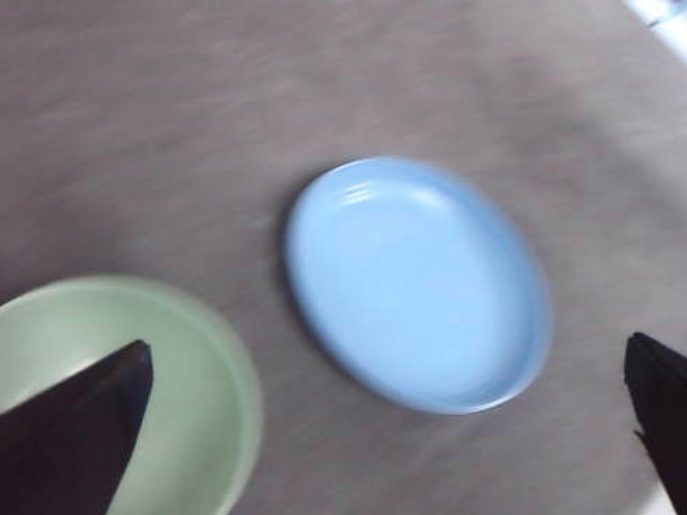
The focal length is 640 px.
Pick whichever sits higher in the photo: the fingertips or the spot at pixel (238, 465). The fingertips.
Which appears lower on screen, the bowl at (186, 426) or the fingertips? The bowl at (186, 426).
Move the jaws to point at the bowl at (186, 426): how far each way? Left: 11.1 centimeters and down: 16.3 centimeters.
